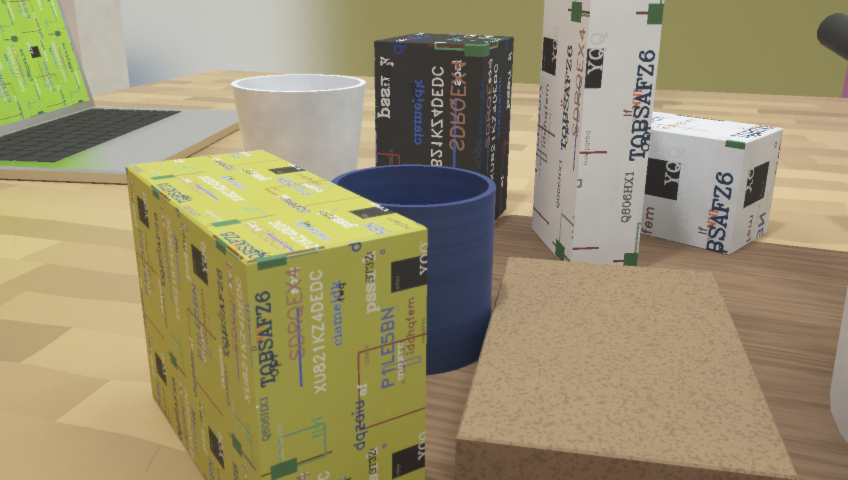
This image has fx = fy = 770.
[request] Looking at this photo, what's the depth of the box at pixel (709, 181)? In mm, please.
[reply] 486
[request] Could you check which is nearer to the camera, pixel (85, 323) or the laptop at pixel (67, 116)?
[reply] pixel (85, 323)
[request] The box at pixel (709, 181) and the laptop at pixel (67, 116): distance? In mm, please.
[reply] 703
